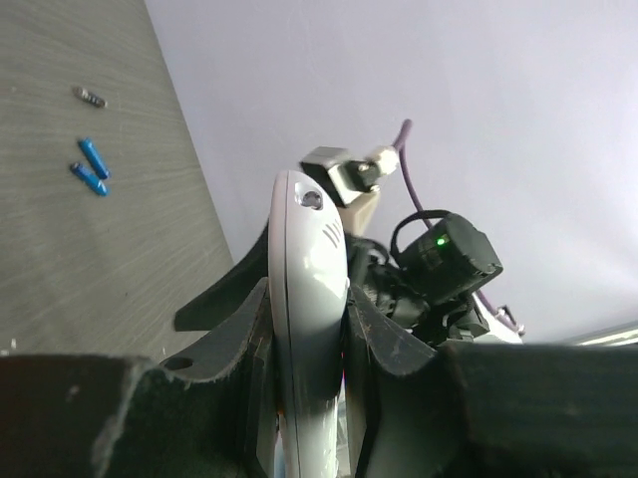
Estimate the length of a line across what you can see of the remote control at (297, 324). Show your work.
Actual span ≈ 1.7 cm
Opposite edges: (273, 324), (341, 324)
Span in pixels = 341 − 273 = 68 px
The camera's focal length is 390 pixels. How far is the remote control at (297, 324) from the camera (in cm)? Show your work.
Distance from the camera = focal length × actual span ÷ span in pixels = 390 × 1.7 ÷ 68 = 9.8 cm
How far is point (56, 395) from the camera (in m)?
0.031
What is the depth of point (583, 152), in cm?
76.5
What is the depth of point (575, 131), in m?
0.757
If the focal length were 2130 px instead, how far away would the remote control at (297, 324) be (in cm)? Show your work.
Distance from the camera = focal length × actual span ÷ span in pixels = 2130 × 1.7 ÷ 68 = 53.2 cm
